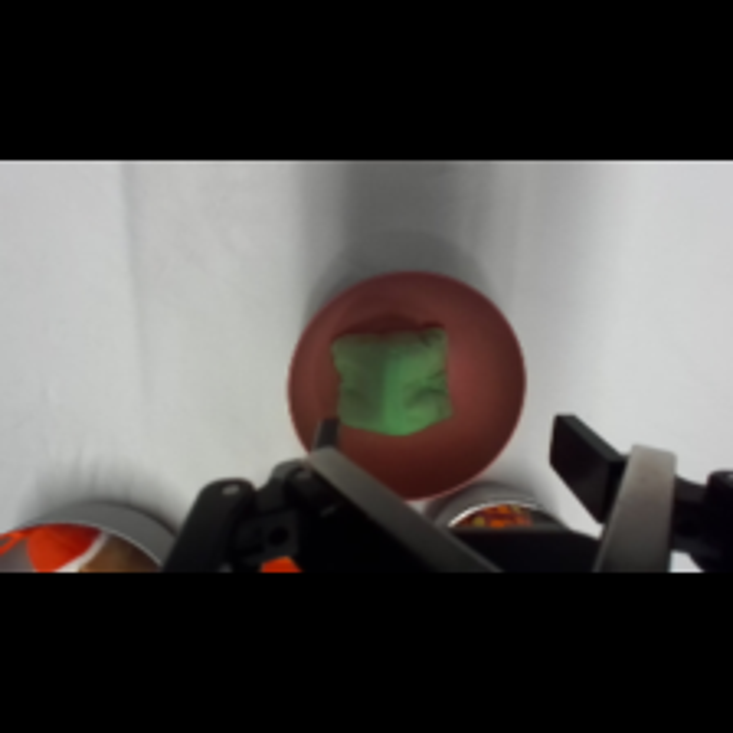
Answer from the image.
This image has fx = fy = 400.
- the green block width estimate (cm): 9.3
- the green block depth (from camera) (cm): 32.3
